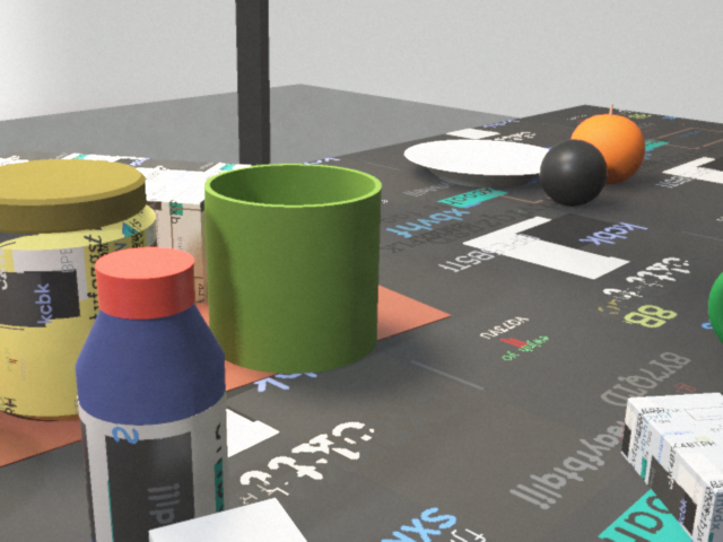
### how far apart the jar at (59, 271) and the mug at (293, 265)
Give it in cm. A rough figure will do.
11 centimetres

### So how far away from us is the jar at (59, 271) in this picture? Give it in cm. A rough figure will do.
38 centimetres

### In terms of distance from the camera, does the ball at (573, 172) exceed the mug at (293, 265)? True or false?
True

### How far does the plate at (479, 162) lie from the point of view of this shot? Give it in cm. A rough figure will do.
91 centimetres

### whether the spot at (78, 480) is farther from the viewer than the spot at (202, 482)
True or false?
True

### Depth-wise, the spot at (191, 267) or the spot at (400, 286): which comes first?
The spot at (191, 267)

### Camera-to-spot at (673, 460) range? Give it in cm. A rough figure will do.
35 centimetres

### Could you estimate how far the spot at (617, 435) is from the camera? Give it in cm. A rough figure will do.
41 centimetres

